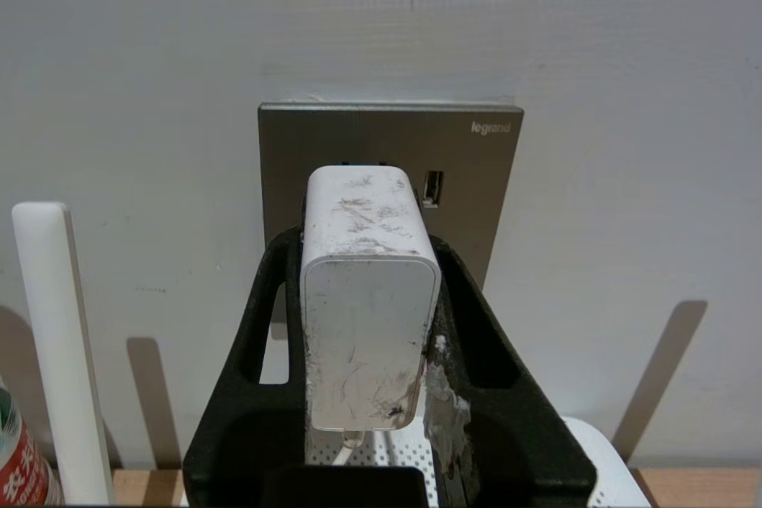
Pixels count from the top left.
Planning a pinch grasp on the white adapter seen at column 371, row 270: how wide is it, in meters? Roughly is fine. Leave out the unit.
0.03
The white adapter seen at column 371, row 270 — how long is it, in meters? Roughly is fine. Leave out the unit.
0.07
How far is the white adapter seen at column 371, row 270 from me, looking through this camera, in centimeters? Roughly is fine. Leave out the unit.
10
